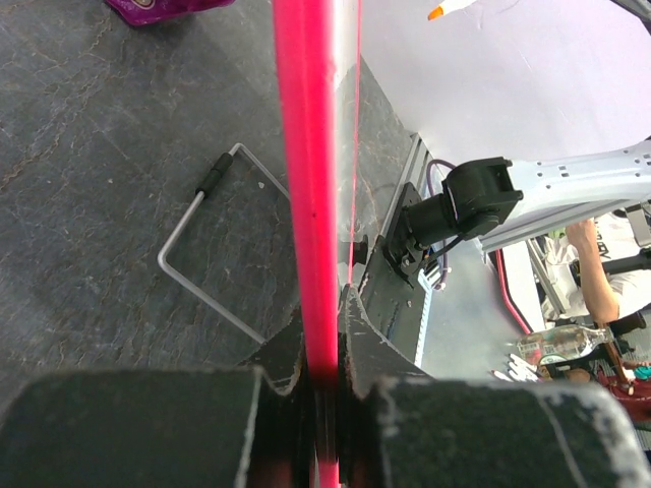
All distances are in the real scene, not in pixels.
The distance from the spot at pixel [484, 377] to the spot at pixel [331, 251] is 3.6 cm.
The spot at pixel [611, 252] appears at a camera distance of 129.2 cm.
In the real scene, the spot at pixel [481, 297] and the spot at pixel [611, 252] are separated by 82.8 cm, point to point.
